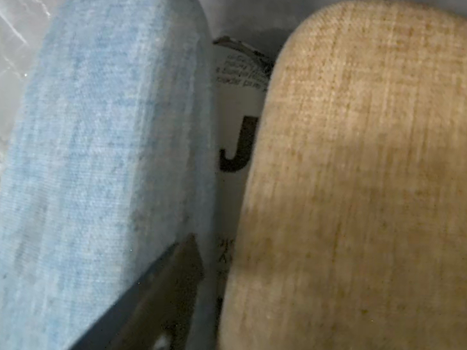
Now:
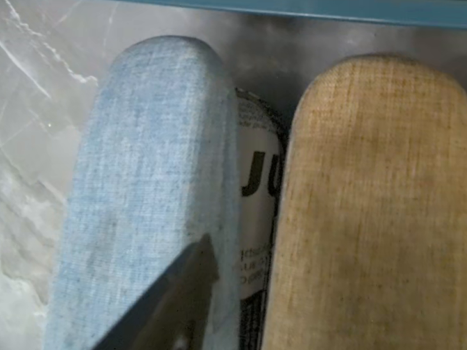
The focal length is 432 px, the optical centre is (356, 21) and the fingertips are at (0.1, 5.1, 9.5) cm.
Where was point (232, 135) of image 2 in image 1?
[205, 95]
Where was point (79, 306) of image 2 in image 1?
[3, 311]
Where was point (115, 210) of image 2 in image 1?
[47, 190]
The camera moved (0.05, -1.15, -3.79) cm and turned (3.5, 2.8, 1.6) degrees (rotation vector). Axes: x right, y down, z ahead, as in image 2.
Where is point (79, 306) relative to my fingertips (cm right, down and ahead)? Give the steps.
Match in image 1: (3, 311)
Lens distortion: small
With the camera's turn undone = (3, 311) rotated by (-3.5, -2.8, -1.6) degrees = (-42, 376)
Disparity in x = -42 - 79 = -121 px
Pixels from centre = -42 - 356 = -398 px
Depth = (focal length * move right - pixels from centre * move ahead) / disparity = (432 * 0.05 - (-398) * (-3.79)) / (-121) = (21.6 - 1508.42) / (-121) = -1486.82 / (-121) = 12.3 cm
Right of the camera ≈ -7.9 cm
Down from the camera ≈ 7.6 cm
From the fingertips = (right, down, depth) - fingertips = (-7.9, 7.6, 12.3) - (0.1, 5.1, 9.5) = (-8.0, 2.5, 2.8) cm
Would the fingertips close on that exact spot? no
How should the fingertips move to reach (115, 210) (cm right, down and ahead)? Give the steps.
Match in image 1: (47, 190)
Lens distortion: small
With the camera's turn undone = (47, 190) rotated by (-3.5, -2.8, -1.6) degrees = (10, 238)
Disparity in x = 10 - 115 = -105 px
Pixels from centre = 10 - 356 = -346 px
Depth = (focal length * move right - pixels from centre * move ahead) / disparity = (432 * 0.05 - (-346) * (-3.79)) / (-105) = (21.6 - 1311.34) / (-105) = -1289.74 / (-105) = 12.3 cm
Right of the camera ≈ -6.9 cm
Down from the camera ≈ 5.0 cm
From the fingertips = (right, down, depth) - fingertips = (-6.9, 5.0, 12.3) - (0.1, 5.1, 9.5) = (-7.0, -0.1, 2.8) cm
Would the fingertips close on that exact spot? no
